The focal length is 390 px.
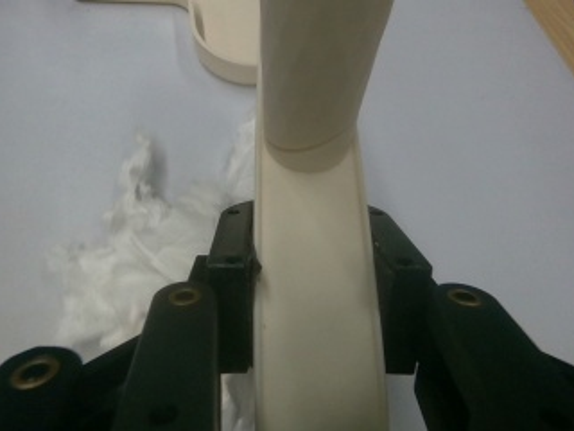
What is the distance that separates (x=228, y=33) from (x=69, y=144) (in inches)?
4.91

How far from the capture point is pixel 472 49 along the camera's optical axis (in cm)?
30.0

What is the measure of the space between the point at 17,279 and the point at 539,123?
0.327 m

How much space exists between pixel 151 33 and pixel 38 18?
0.067 meters

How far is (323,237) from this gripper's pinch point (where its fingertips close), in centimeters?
2.6

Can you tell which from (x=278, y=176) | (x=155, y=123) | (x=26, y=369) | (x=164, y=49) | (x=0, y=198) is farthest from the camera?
(x=164, y=49)

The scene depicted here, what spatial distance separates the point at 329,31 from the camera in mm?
62

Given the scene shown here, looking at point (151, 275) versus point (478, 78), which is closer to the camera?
point (151, 275)

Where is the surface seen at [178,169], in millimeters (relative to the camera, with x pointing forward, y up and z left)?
(202, 24, 57)

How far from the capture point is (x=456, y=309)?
0.225 ft

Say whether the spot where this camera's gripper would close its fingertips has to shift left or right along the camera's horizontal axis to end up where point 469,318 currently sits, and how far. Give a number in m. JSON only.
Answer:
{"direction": "right", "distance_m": 0.028}

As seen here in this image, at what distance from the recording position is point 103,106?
0.684ft

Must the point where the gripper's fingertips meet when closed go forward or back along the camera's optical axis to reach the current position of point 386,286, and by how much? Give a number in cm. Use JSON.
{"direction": "back", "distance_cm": 3.3}

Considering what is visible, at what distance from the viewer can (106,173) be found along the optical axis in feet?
0.630

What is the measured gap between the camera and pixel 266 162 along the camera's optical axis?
0.315ft

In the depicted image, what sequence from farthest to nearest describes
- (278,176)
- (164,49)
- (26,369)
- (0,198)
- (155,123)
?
(164,49) → (155,123) → (0,198) → (278,176) → (26,369)

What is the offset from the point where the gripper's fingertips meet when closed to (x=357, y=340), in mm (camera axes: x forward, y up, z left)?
(-35, -18, -12)

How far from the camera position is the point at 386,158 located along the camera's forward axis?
0.236m

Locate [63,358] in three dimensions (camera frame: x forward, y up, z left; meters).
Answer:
(0.058, -0.022, 0.034)

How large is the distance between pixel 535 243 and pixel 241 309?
0.217 meters

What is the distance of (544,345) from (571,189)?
110 millimetres

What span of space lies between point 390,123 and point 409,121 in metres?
0.014

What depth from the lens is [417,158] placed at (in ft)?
0.791

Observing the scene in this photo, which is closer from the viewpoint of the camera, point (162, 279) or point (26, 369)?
point (26, 369)

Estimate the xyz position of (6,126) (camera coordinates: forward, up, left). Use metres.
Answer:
(0.191, 0.046, 0.145)

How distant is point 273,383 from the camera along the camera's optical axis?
7.3 cm

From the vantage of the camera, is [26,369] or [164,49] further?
[164,49]
